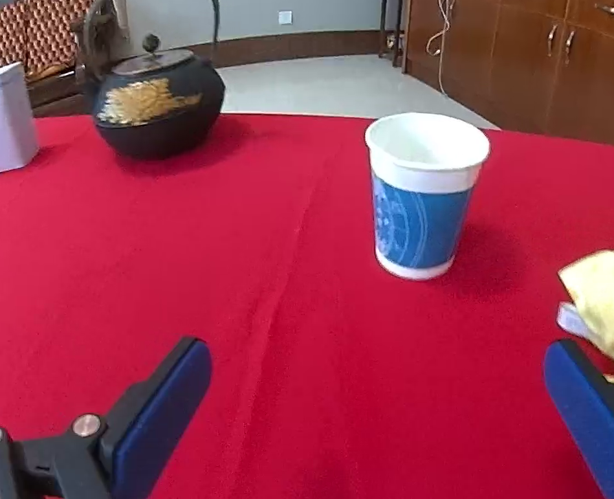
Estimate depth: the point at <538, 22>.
110.6 centimeters.
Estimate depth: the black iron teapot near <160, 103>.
33.1 centimeters.
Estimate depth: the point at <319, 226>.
28.3 centimeters.
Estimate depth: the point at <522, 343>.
18.9 centimeters.
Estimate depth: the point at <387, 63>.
235.9 centimeters.
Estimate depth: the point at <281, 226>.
28.6 centimeters.
